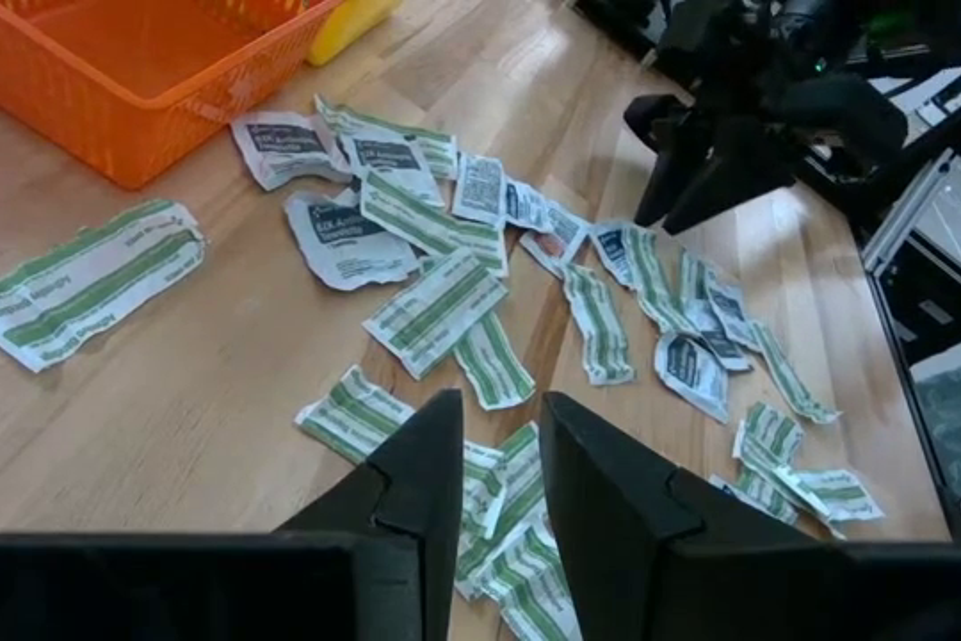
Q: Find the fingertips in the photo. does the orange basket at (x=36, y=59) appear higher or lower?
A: higher
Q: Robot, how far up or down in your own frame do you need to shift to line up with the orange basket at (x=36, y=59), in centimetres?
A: up: 7.3
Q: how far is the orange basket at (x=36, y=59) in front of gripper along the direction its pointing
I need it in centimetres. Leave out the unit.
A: 10.4
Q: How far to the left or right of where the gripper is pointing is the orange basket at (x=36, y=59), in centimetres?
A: left: 14.3
